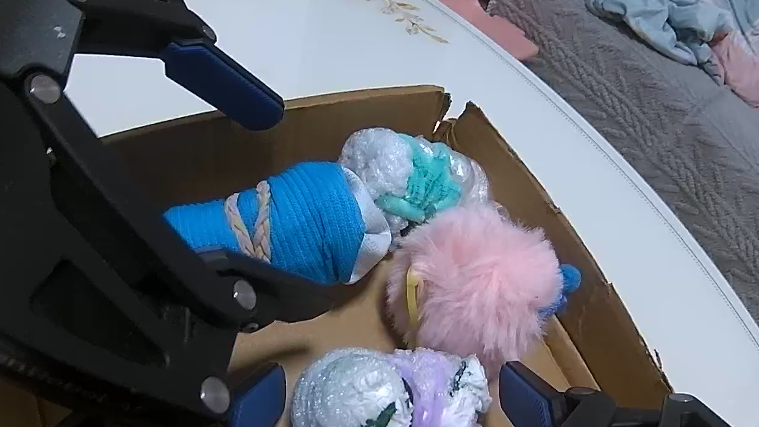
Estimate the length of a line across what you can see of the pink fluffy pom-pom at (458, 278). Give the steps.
True span: about 6.1 cm
Endpoints: (398, 249), (540, 318)
Span in the image = sqrt((540 - 398)^2 + (318 - 249)^2) = 158 px
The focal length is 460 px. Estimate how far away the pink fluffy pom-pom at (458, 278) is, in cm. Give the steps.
Depth = focal length * true span / span in the image = 460 * 6.1 / 158 = 17.8 cm
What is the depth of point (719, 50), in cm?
78.8
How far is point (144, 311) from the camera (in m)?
0.073
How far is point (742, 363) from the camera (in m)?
0.245
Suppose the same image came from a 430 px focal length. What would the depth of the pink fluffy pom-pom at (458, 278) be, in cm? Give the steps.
Depth = focal length * true span / span in the image = 430 * 6.1 / 158 = 16.6 cm
